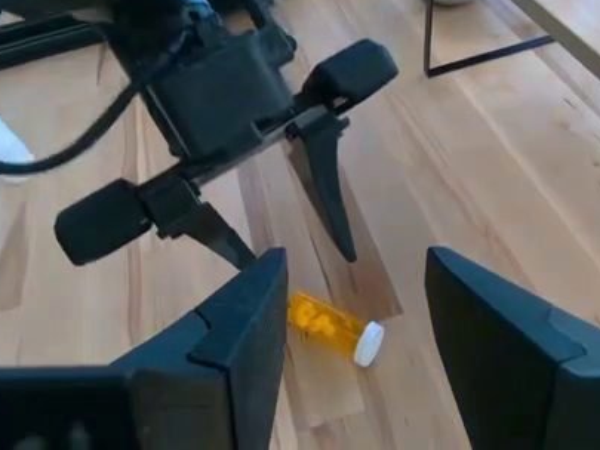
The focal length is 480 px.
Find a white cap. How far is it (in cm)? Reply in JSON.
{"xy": [371, 341], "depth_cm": 29.5}
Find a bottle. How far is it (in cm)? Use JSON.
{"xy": [328, 324], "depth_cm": 31.0}
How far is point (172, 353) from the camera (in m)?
0.061
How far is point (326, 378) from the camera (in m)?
0.299
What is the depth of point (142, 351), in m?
0.062
